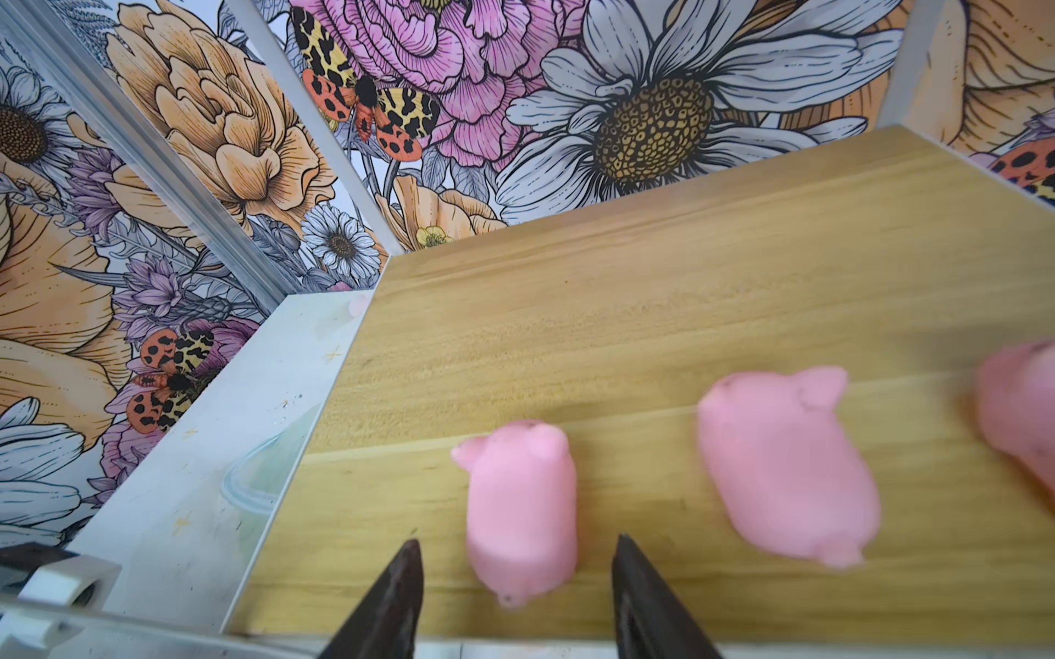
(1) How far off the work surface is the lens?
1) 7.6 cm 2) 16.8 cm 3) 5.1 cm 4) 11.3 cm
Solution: 4
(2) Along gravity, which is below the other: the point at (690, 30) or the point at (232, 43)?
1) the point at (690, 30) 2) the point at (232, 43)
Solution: 1
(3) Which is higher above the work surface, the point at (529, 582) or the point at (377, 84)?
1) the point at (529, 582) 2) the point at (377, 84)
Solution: 2
